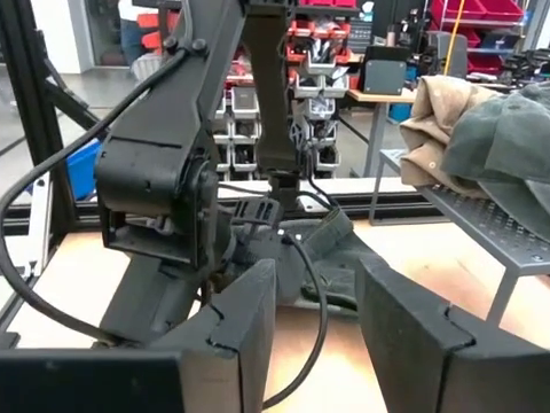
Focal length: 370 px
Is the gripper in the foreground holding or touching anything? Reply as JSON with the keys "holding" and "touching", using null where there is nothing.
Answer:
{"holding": null, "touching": null}
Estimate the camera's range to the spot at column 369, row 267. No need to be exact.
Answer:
Looks like 94mm.
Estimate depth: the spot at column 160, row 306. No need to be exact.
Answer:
That's 247mm.
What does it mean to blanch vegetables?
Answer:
Boil briefly, then cool in ice water
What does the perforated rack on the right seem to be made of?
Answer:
It seems to be made of metal, painted grey.
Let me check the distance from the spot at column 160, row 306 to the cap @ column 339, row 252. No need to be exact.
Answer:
About 349mm.
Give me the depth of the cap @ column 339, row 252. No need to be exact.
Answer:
Its depth is about 550mm.
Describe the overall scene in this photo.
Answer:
A black robot arm with cables stands over a light-coloured work surface in what looks like a workshop or lab. A tan cap and a dark green-grey cap rest on a grey perforated rack to the right, and more dark fabric lies near the arm. Shelves and bins of parts, some of them red, fill the background.
